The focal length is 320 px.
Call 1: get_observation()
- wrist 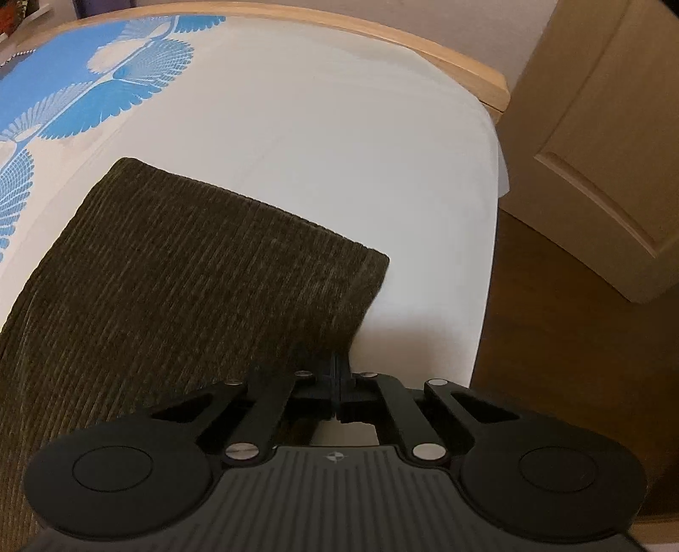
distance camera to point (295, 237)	20 cm
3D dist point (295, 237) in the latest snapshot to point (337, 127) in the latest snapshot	13 cm
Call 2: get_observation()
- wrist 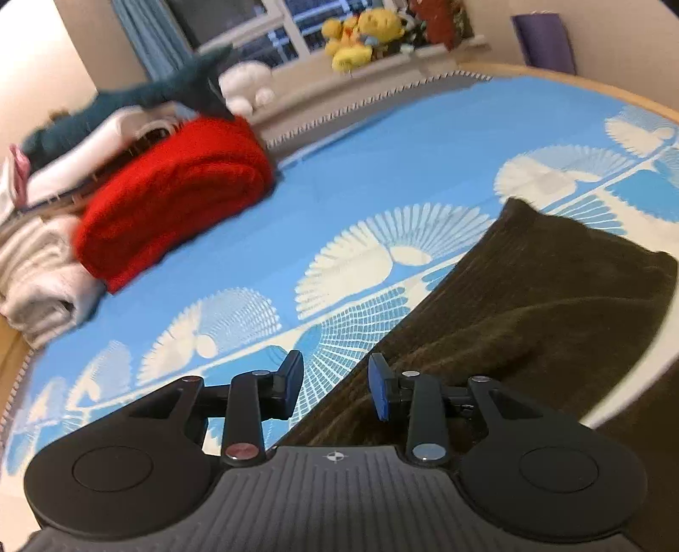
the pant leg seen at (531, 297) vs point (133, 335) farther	point (133, 335)
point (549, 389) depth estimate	19 cm
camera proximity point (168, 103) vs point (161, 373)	point (161, 373)
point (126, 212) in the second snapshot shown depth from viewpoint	61 cm
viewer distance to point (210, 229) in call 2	74 cm
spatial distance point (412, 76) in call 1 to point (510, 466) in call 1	41 cm
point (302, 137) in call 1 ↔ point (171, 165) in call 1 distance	11 cm
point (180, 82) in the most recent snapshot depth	63 cm
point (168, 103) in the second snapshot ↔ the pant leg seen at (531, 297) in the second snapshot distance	95 cm
